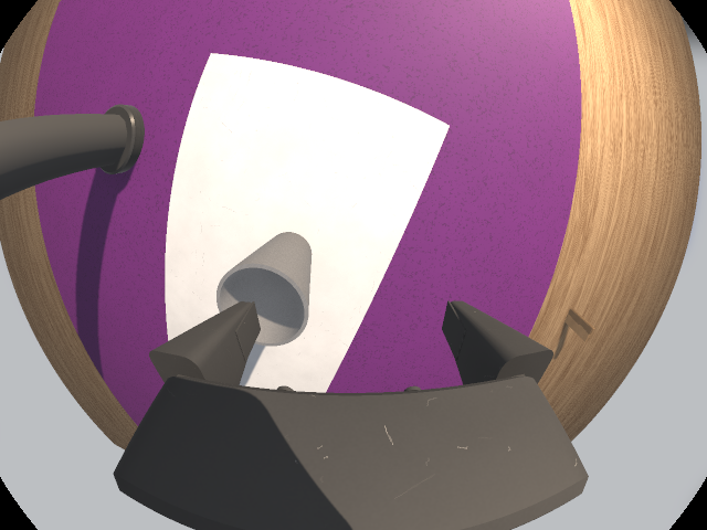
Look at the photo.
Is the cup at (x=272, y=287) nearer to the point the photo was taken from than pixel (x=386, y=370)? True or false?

True.

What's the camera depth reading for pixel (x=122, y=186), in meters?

0.229 meters.

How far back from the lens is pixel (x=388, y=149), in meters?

0.235 meters.

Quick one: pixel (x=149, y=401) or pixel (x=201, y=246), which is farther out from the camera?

Pixel (x=149, y=401).

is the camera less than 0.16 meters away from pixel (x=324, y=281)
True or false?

False.

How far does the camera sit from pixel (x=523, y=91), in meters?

0.203 meters.

